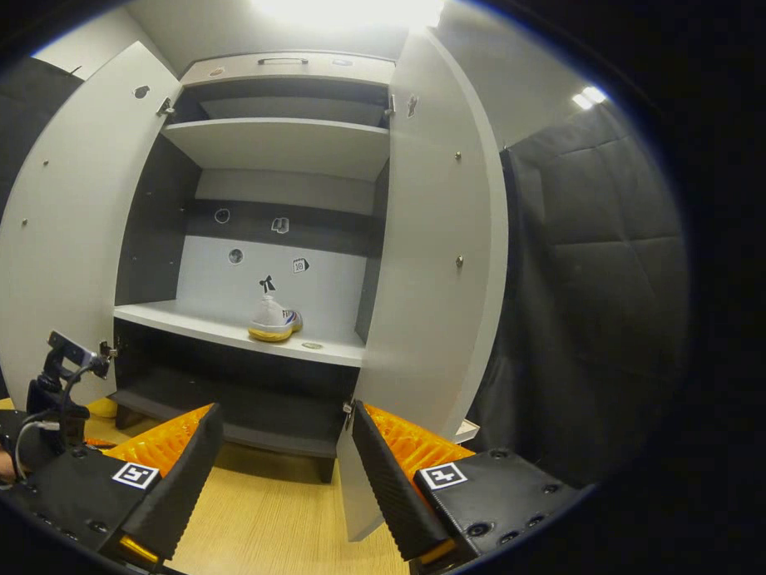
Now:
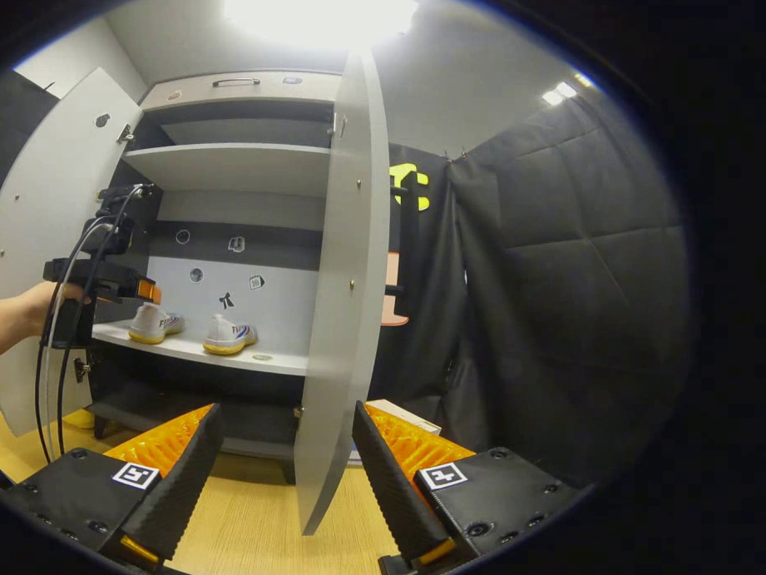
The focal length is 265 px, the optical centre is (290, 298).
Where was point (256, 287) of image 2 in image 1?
[300, 271]
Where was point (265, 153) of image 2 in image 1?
[319, 129]
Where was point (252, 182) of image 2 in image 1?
[299, 161]
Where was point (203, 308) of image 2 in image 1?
[242, 291]
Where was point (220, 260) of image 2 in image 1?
[263, 241]
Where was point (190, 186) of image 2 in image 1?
[232, 164]
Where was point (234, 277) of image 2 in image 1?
[277, 260]
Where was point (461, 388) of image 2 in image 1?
[495, 387]
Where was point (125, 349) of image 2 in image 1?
[159, 333]
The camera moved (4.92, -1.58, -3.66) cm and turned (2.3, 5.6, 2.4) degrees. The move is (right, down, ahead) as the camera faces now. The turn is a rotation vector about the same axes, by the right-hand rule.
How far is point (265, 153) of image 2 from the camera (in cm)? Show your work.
Match in image 1: (319, 129)
Lens distortion: too large to triangulate
Estimated depth ≈ 46.3 cm
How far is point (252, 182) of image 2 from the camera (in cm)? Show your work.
Match in image 1: (299, 161)
Lens distortion: too large to triangulate
Estimated depth ≈ 61.5 cm
